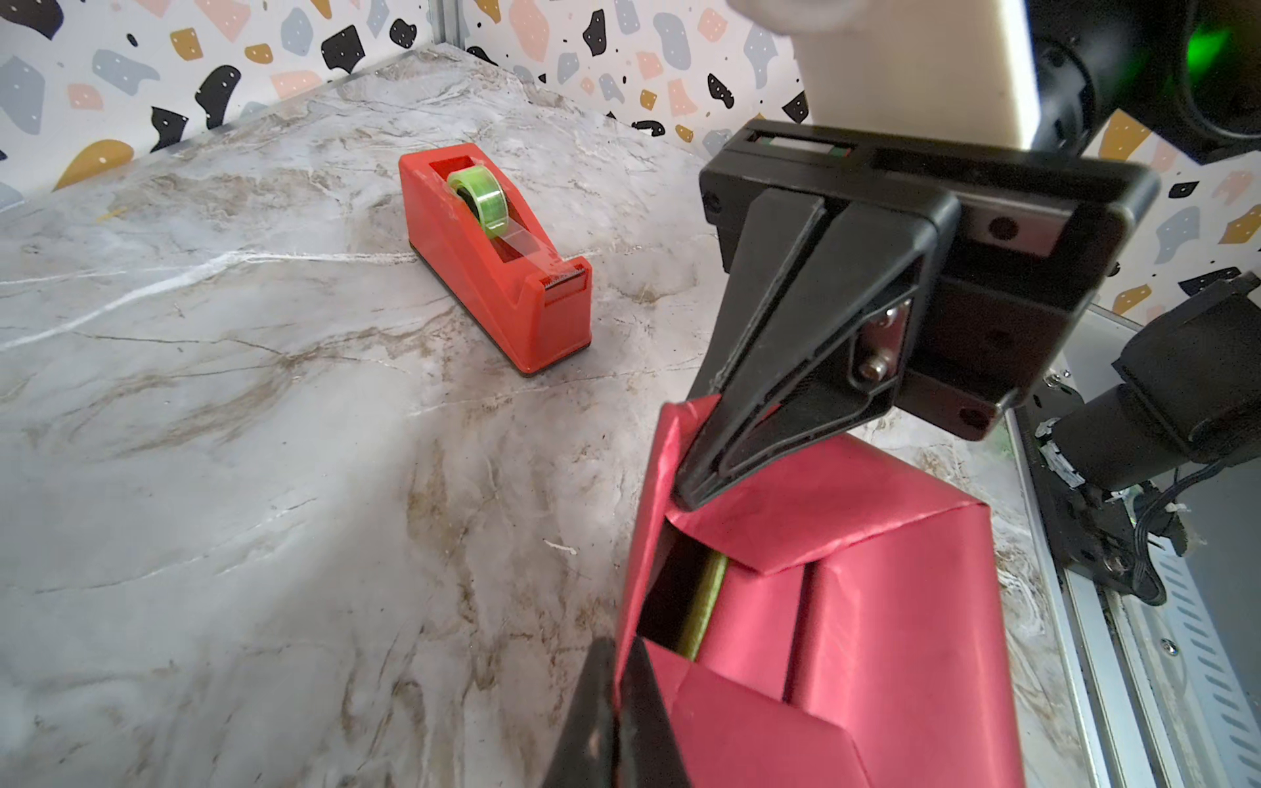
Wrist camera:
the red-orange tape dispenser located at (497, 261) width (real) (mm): 76
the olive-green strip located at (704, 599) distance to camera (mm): 108
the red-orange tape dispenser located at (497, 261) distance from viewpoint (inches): 11
